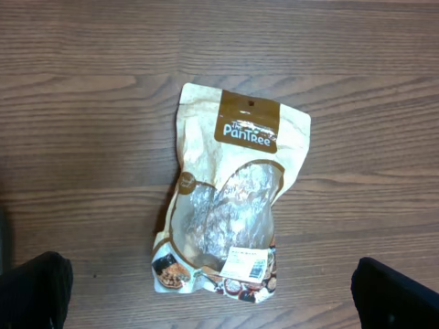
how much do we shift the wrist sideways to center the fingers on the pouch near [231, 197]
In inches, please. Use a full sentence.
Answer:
Lining my fingers up with the pouch near [231, 197] takes a sideways move of 0.8 in to the right.
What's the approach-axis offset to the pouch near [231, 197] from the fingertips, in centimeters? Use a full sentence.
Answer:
Counting only the direction the gripper points, the pouch near [231, 197] is ahead of the jaw tips by 19.1 cm.
